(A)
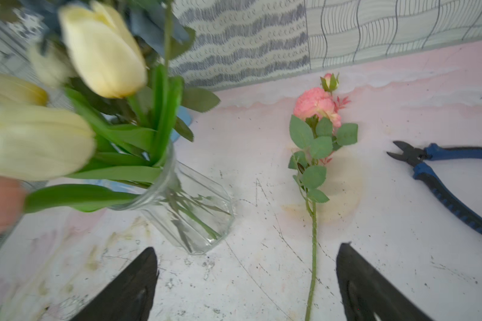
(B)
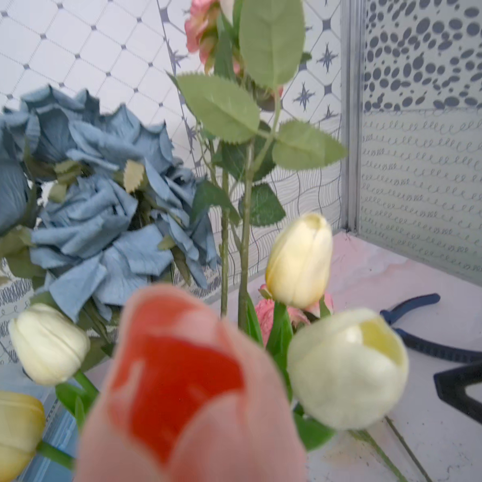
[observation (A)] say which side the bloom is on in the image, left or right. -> left
